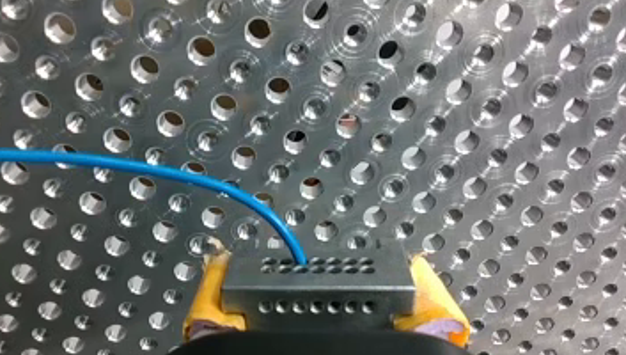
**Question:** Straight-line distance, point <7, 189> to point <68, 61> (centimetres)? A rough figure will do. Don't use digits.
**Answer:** six centimetres

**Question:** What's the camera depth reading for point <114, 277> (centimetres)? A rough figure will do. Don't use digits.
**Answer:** twenty-two centimetres

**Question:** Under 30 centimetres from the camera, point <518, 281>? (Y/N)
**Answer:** Y

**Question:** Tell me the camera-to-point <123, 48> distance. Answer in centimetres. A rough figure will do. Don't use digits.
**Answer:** eighteen centimetres

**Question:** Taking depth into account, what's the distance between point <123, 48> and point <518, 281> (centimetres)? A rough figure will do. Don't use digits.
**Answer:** eighteen centimetres

